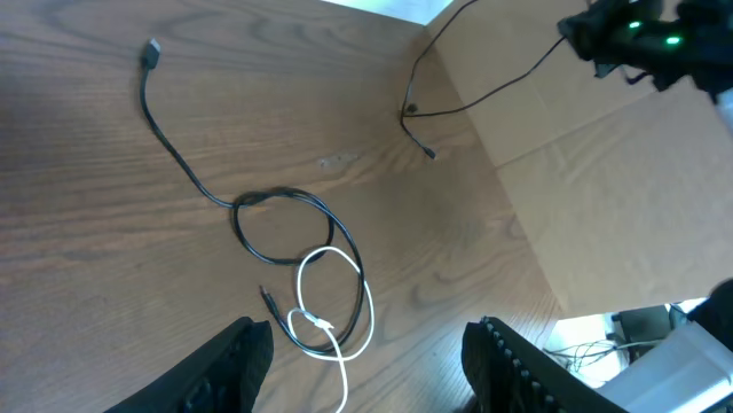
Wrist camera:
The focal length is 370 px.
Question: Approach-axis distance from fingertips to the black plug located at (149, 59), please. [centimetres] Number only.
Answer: 36.9

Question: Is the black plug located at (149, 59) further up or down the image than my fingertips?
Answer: up

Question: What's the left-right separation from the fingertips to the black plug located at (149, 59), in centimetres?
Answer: left 24.5

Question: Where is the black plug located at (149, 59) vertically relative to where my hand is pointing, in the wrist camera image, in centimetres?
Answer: up 3.9

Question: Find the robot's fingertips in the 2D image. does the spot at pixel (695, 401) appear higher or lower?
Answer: lower

